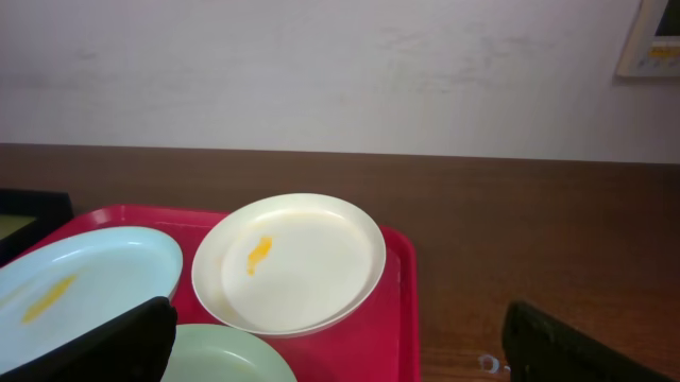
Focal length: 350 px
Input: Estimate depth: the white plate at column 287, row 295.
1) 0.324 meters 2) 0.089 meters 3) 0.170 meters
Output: 1) 0.324 meters
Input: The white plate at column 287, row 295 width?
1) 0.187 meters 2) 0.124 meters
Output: 1) 0.187 meters
